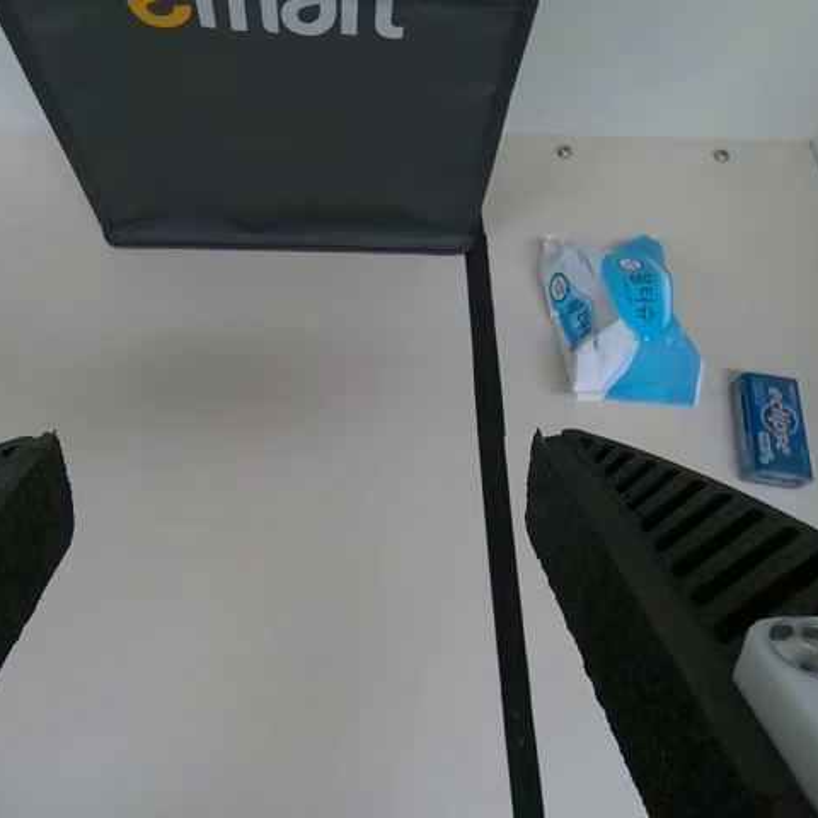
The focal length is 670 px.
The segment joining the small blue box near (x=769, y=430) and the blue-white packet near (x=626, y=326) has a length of 5.0 inches.
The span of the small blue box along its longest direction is 3.2 inches.
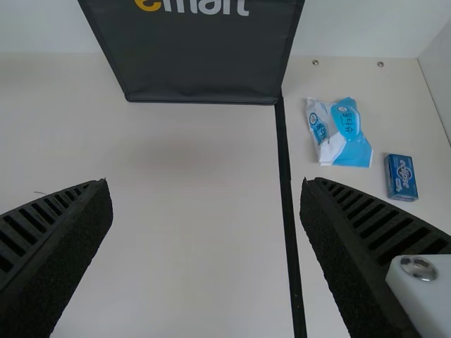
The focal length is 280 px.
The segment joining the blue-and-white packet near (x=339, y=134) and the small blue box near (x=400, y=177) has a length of 5.1 inches.
